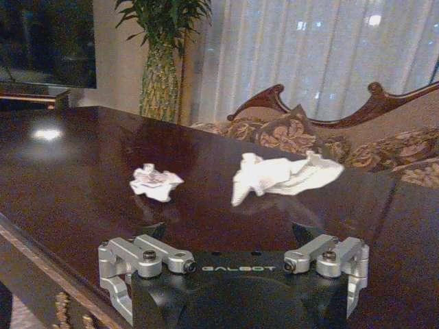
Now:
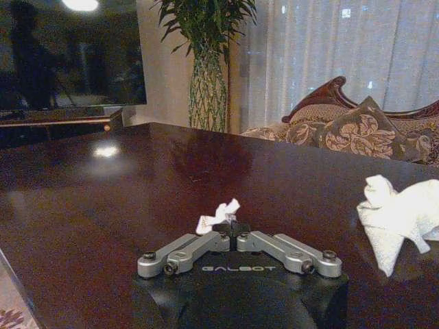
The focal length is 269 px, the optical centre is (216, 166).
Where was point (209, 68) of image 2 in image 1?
[163, 61]
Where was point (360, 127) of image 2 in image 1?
[289, 130]
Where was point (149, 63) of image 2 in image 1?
[102, 47]
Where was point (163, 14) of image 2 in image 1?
[120, 0]
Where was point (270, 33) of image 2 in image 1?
[224, 35]
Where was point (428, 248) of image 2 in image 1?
[263, 195]
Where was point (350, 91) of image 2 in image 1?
[289, 98]
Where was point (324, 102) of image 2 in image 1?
[264, 105]
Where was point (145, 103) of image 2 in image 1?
[94, 87]
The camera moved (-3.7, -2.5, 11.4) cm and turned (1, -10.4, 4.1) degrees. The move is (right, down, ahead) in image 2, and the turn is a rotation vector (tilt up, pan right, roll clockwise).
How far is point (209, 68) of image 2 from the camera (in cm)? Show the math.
Same point in image 1: (163, 61)
Lens distortion: small
Corrected for the turn = (163, 61) rotated by (-1, 10.4, -4.1) degrees = (206, 71)
Parallax in x = 206 - 209 = -3 px, too small to triangulate
Estimated depth ≈ 203.9 cm
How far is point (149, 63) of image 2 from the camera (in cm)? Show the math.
Same point in image 1: (102, 47)
Lens distortion: small
Corrected for the turn = (102, 47) rotated by (-1, 10.4, -4.1) degrees = (149, 66)
Parallax in y = 66 - 63 = 3 px, too small to triangulate
Estimated depth ≈ 261.1 cm
